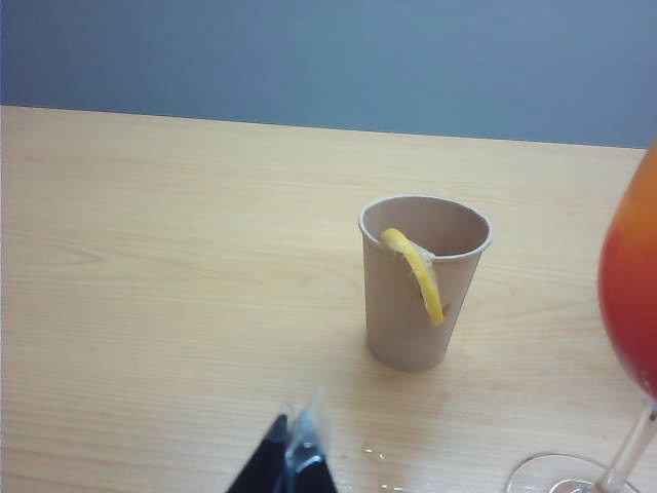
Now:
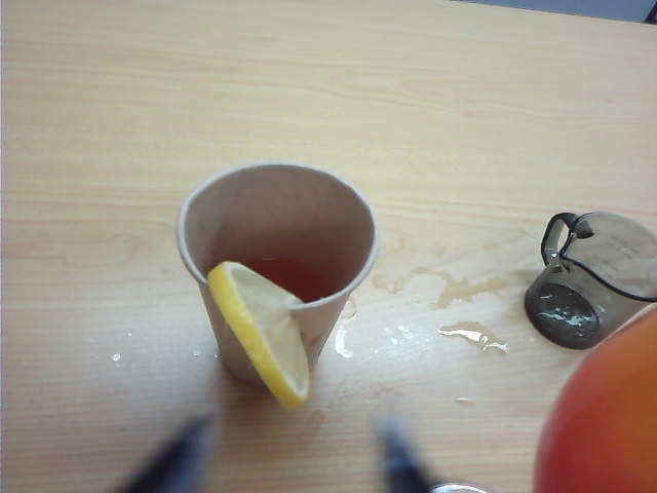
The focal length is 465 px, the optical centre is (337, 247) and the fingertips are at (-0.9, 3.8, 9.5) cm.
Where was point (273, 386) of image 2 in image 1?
[426, 292]
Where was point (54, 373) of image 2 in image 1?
[249, 343]
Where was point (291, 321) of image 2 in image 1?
[432, 266]
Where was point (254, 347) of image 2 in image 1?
[416, 264]
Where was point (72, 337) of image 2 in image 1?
[264, 325]
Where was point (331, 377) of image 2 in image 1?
[454, 371]
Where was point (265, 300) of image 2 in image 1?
[418, 249]
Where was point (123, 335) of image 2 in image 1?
[297, 326]
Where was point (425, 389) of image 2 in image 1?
[537, 389]
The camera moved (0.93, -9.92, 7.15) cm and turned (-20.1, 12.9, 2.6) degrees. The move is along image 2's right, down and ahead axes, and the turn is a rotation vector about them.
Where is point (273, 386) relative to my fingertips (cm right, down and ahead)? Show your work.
Same point in image 1: (426, 292)
Lens distortion: small
Corrected for the turn = (426, 292) rotated by (20.1, -12.9, -2.6) degrees = (318, 124)
Parallax in y = 124 - 386 = -262 px
Pixels from centre = 124 - 247 = -123 px
Depth = (focal length * move down - pixels from centre * move ahead) / parallax = (465 * (-9.92) - (-123) * 7.15) / (-262) = (-4612.8 - (-879.45)) / (-262) = -3733.35 / (-262) = 14.2 cm
Right of the camera = (x - centre x) * depth / focal length = (273 - 337) * 14.2 / 465 = -2.0 cm
Down from the camera = (y - centre y) * depth / focal length = (386 - 247) * 14.2 / 465 = 4.2 cm
From the fingertips = (right, down, depth) - fingertips = (-2.0, 4.2, 14.2) - (-0.9, 3.8, 9.5) = (-1.1, 0.4, 4.7) cm
Is that point where the fingertips would close? no
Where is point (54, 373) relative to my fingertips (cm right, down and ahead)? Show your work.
Same point in image 1: (249, 343)
Lens distortion: small
Corrected for the turn = (249, 343) rotated by (20.1, -12.9, -2.6) degrees = (136, 185)
Parallax in y = 185 - 373 = -188 px
Pixels from centre = 185 - 247 = -62 px
Depth = (focal length * move down - pixels from centre * move ahead) / parallax = (465 * (-9.92) - (-62) * 7.15) / (-188) = (-4612.8 - (-443.3)) / (-188) = -4169.5 / (-188) = 22.2 cm
Right of the camera = (x - centre x) * depth / focal length = (54 - 337) * 22.2 / 465 = -13.5 cm
Down from the camera = (y - centre y) * depth / focal length = (373 - 247) * 22.2 / 465 = 6.0 cm
From the fingertips = (right, down, depth) - fingertips = (-13.5, 6.0, 22.2) - (-0.9, 3.8, 9.5) = (-12.6, 2.2, 12.7) cm
Is that point where the fingertips would close? no
